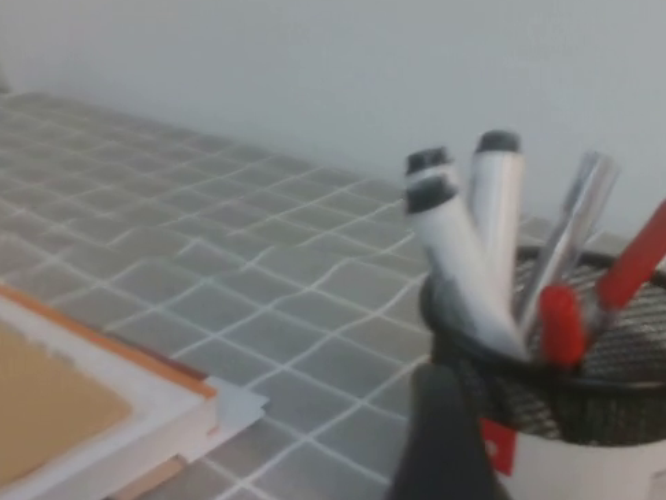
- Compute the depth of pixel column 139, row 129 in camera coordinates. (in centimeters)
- Depth: 81.8 centimeters.
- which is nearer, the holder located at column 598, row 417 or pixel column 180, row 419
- The holder located at column 598, row 417, by the look of it.
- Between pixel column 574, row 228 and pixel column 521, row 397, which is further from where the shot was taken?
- Pixel column 574, row 228, by depth.
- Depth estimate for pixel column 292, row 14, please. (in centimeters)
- Pixel column 292, row 14 sits about 69.5 centimeters away.
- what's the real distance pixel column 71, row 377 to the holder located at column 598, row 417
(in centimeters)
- Best guess: 21.7 centimeters.
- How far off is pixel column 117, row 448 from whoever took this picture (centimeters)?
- The camera is 30.3 centimeters from pixel column 117, row 448.
